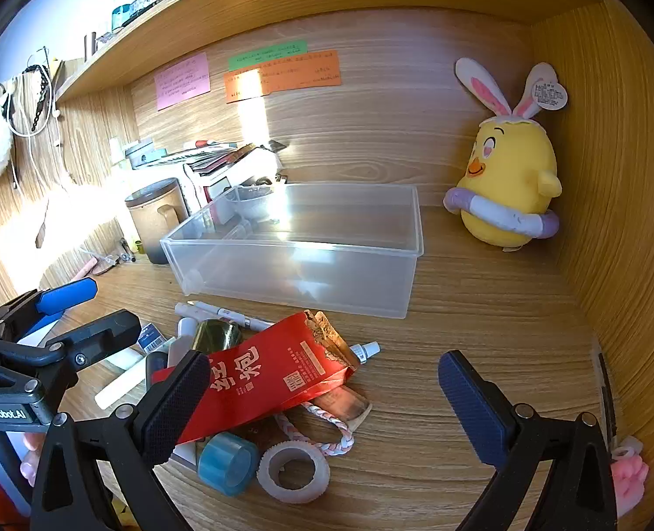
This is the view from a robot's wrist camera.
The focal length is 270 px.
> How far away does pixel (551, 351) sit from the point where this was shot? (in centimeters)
about 17.4 centimeters
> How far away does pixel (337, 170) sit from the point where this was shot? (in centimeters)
about 44.2 centimeters
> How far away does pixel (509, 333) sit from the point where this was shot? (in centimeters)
about 20.2 centimeters
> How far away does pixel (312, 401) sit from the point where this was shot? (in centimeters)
about 16.4 centimeters
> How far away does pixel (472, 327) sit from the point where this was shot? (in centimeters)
about 21.5 centimeters
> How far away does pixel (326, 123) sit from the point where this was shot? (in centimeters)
about 40.1 centimeters
